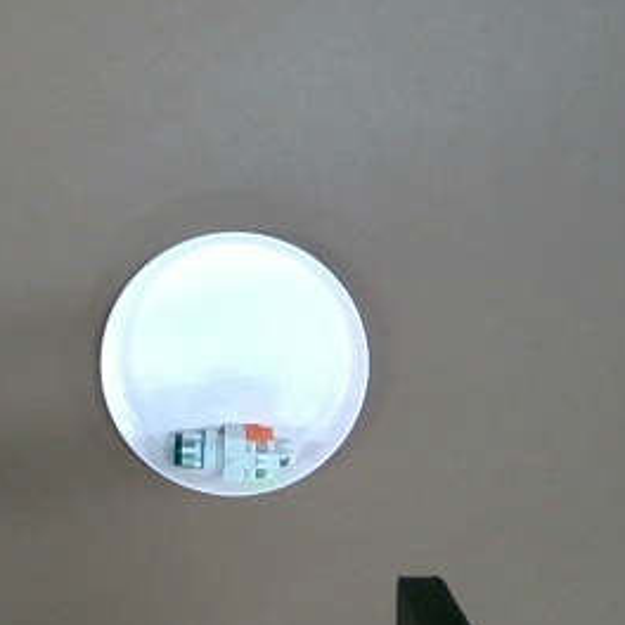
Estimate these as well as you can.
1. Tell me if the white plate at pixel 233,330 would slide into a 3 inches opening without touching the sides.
No
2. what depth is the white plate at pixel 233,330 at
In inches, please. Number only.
25
